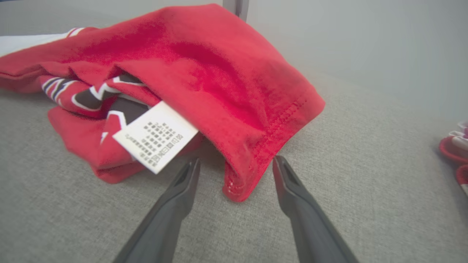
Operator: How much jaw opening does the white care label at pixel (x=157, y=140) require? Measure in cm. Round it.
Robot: 3 centimeters
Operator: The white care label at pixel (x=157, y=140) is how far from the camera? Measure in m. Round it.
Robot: 0.09 meters
